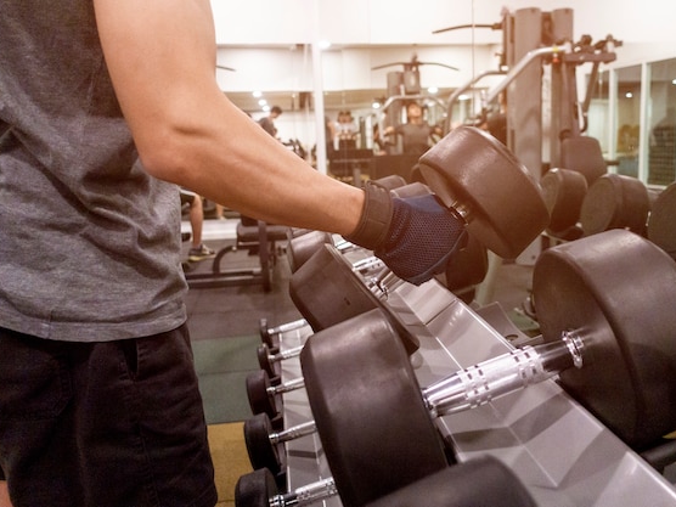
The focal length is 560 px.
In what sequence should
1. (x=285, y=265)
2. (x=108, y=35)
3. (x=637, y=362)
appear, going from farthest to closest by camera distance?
(x=285, y=265), (x=637, y=362), (x=108, y=35)

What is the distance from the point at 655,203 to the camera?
188 centimetres

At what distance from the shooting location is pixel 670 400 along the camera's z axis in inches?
29.0

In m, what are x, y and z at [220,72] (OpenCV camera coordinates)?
(-1.23, -1.90, 5.88)

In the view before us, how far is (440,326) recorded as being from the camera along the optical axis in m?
1.41

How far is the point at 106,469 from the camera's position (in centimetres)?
71

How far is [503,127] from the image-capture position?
445cm

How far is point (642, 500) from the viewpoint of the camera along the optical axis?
2.29 feet

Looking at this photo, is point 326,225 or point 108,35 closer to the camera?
point 108,35

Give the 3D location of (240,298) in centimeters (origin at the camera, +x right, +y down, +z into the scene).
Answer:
(-70, 32, 401)

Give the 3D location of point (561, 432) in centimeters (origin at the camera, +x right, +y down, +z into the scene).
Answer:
(35, 28, 87)

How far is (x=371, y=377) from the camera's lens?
0.64 m

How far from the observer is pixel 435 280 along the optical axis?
168cm

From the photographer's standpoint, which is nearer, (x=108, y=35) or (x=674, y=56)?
(x=108, y=35)

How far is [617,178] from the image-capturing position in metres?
2.18

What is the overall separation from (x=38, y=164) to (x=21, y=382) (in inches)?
10.4

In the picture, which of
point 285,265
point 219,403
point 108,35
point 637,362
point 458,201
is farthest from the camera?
point 285,265

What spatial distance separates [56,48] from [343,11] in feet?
18.1

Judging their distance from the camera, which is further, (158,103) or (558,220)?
(558,220)

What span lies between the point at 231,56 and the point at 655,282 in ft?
19.1

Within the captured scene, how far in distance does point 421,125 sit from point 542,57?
163 centimetres

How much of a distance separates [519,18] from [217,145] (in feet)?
13.3

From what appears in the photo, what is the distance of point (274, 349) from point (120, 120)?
1510mm
